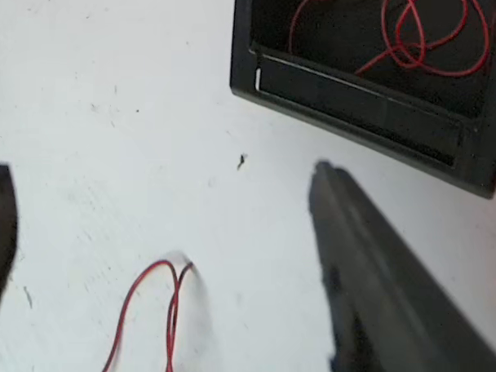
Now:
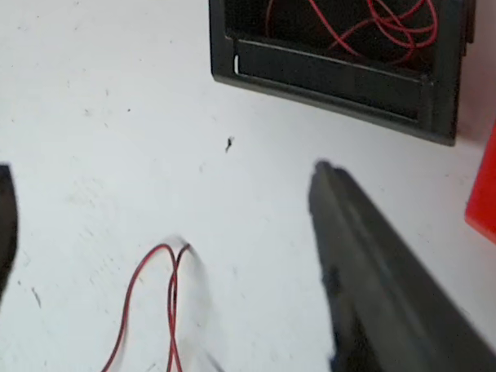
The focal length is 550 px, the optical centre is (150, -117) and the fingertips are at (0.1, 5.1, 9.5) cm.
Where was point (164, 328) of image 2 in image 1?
[161, 349]
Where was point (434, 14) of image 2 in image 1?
[484, 54]
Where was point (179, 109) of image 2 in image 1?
[191, 118]
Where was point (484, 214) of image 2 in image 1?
out of view
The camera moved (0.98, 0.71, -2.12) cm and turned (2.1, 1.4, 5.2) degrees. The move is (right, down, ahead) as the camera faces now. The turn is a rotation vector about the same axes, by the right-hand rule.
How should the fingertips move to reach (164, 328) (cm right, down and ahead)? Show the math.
In image 1: (161, 349)
Lens distortion: small
With the camera's turn undone = (161, 349) rotated by (-2.1, -1.4, -5.2) degrees = (192, 382)
Parallax in y = 382 − 328 = 54 px
Pixels from centre = 382 − (-117) = 499 px
Depth = (focal length × move down − pixels from centre × move ahead) ÷ parallax = (550 × 0.71 − 499 × (-2.12)) ÷ 54 = (390.5 − (-1057.88)) ÷ 54 = 1448.38 ÷ 54 = 26.8 cm
Right of the camera ≈ 0.7 cm
Down from the camera ≈ 20.3 cm
Offset = (right, down, depth) − fingertips = (0.7, 20.3, 26.8) − (0.1, 5.1, 9.5) = (0.6, 15.2, 17.3) cm
Is that point where the fingertips would close? no
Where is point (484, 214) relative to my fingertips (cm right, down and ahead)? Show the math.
In image 1: out of view, so can't triangulate
Depth ≈ 21.8 cm
Right of the camera ≈ 13.2 cm
Down from the camera ≈ 12.3 cm
Offset = (right, down, depth) − fingertips = (13.2, 12.3, 21.8) − (0.1, 5.1, 9.5) = (13.1, 7.2, 12.3) cm
Is that point where the fingertips would close? no
